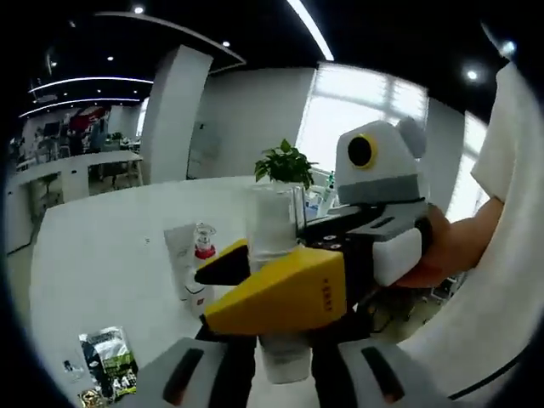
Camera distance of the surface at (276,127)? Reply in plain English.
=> The surface at (276,127) is at a depth of 98.0 in.
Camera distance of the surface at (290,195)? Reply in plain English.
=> The surface at (290,195) is at a depth of 3.1 in.
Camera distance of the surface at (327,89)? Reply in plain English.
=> The surface at (327,89) is at a depth of 80.7 in.
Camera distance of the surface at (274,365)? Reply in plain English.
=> The surface at (274,365) is at a depth of 3.4 in.
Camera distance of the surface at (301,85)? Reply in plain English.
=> The surface at (301,85) is at a depth of 85.5 in.
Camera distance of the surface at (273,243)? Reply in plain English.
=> The surface at (273,243) is at a depth of 3.1 in.
